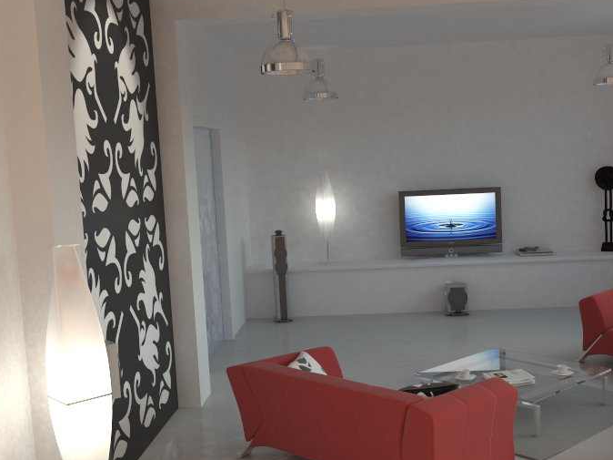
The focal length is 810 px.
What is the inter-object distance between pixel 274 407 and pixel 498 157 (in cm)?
650

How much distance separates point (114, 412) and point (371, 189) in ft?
20.5

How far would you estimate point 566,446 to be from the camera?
5612 mm

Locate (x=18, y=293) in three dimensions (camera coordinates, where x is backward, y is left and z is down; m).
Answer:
(-4.14, 1.45, 0.32)

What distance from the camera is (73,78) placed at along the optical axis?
5.00m

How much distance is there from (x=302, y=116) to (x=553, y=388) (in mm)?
6000

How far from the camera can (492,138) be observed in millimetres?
10801

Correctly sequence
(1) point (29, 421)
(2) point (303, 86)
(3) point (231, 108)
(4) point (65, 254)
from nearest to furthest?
(4) point (65, 254) < (1) point (29, 421) < (3) point (231, 108) < (2) point (303, 86)

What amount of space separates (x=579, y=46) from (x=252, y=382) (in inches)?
289

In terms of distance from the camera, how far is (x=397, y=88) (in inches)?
427

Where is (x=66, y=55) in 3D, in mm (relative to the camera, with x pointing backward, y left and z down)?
(-4389, 1284, -936)

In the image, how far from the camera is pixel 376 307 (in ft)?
34.7

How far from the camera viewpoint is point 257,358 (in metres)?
8.62

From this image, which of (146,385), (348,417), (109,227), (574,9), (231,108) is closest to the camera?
(348,417)

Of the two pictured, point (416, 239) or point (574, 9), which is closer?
point (574, 9)

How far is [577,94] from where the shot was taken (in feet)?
34.9

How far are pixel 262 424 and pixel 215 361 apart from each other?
3.15 m

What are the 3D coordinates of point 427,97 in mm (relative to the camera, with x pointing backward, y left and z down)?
(-10828, -1625, -1789)

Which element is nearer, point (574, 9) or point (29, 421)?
point (29, 421)

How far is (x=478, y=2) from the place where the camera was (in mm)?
6526

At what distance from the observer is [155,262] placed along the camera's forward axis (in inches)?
259

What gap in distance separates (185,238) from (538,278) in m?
5.32

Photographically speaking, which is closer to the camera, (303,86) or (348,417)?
(348,417)
